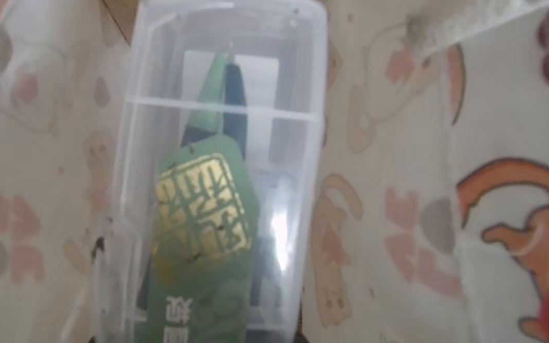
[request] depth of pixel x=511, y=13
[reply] 3.2 inches
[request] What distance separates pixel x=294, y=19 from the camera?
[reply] 3.0 inches
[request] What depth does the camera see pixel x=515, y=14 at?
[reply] 3.2 inches
